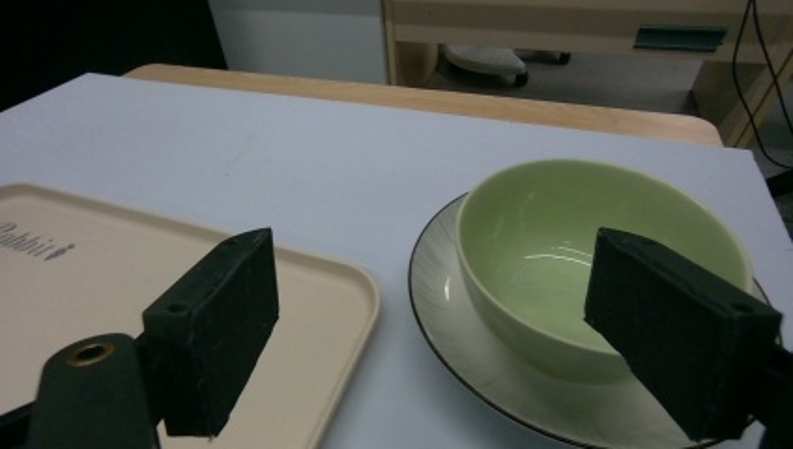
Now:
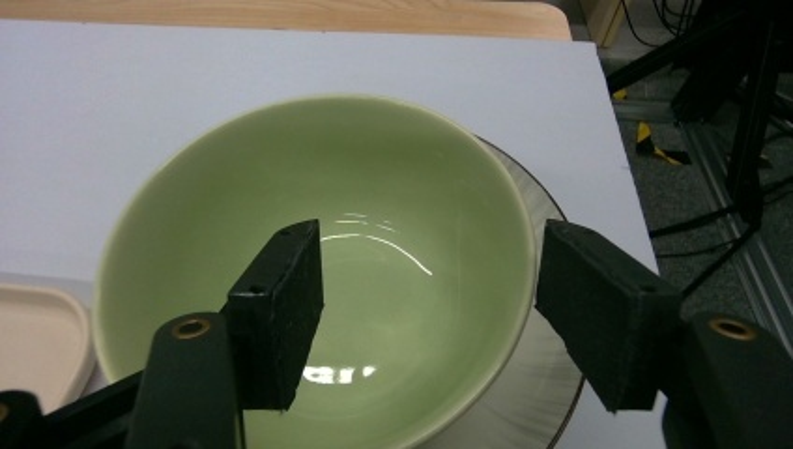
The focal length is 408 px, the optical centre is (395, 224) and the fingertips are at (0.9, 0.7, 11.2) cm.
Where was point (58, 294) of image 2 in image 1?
[357, 268]
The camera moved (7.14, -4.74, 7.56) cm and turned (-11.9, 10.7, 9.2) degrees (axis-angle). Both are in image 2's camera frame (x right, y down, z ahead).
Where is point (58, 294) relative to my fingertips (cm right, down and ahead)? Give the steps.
In image 1: (357, 268)
Lens distortion: small
Corrected for the turn = (357, 268) rotated by (11.9, -10.7, -9.2) degrees = (279, 195)
Shift in x = 279 - 58 = 221 px
Pixels from centre = 279 - 395 = -116 px
Depth = (focal length · move right - pixels from centre · move ahead) / shift = (408 · 7.14 - (-116) · 7.56) / 221 = (2913.12 - (-876.96)) / 221 = 3790.08 / 221 = 17.1 cm
Right of the camera ≈ -14.3 cm
Down from the camera ≈ 3.0 cm
From the fingertips = (right, down, depth) - fingertips = (-14.3, 3.0, 17.1) - (0.9, 0.7, 11.2) = (-15.2, 2.3, 5.9) cm
Would closing now pinch that exact spot? no
